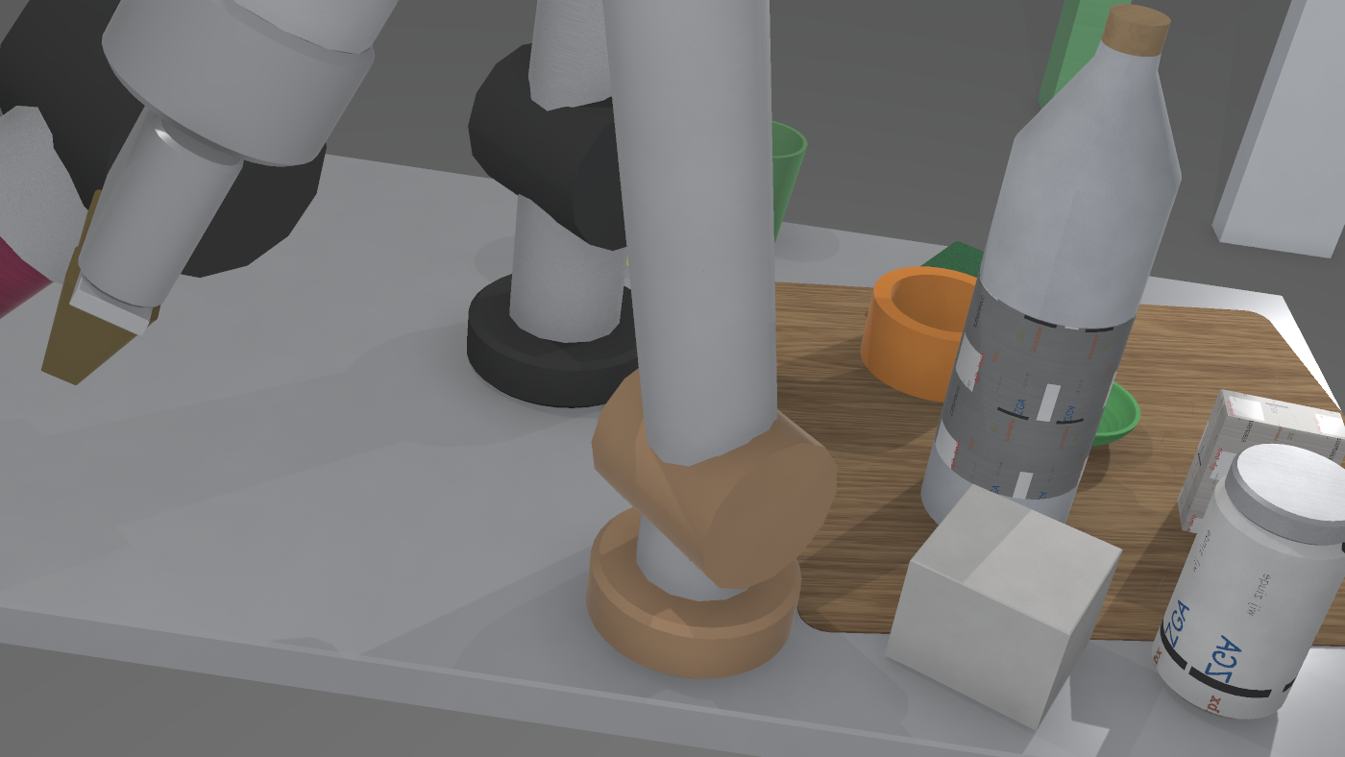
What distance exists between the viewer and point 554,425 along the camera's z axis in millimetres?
939

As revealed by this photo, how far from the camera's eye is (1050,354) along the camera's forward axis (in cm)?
81.2

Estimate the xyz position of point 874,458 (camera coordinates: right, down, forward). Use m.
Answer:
(0.126, 0.050, 0.949)

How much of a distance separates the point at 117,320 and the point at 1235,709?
1.941 ft

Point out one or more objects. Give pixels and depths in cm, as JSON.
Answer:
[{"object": "jar", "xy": [1256, 582], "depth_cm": 74.0}, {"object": "box", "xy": [1001, 604], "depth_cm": 74.5}]

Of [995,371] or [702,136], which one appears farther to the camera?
[995,371]

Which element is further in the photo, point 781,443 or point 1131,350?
point 1131,350

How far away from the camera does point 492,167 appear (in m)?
0.921

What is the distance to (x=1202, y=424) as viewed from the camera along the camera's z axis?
40.55 inches

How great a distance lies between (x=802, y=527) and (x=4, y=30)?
11.326ft

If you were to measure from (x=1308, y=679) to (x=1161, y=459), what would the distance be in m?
0.198

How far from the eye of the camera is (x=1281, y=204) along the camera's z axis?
11.177 ft

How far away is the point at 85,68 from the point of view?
0.580 meters

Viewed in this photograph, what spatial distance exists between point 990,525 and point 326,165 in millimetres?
642

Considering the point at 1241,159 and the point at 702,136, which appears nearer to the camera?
the point at 702,136

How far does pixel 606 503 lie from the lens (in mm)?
880

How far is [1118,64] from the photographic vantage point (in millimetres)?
753

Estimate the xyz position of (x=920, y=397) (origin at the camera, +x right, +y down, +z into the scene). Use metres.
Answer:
(0.166, 0.013, 1.013)
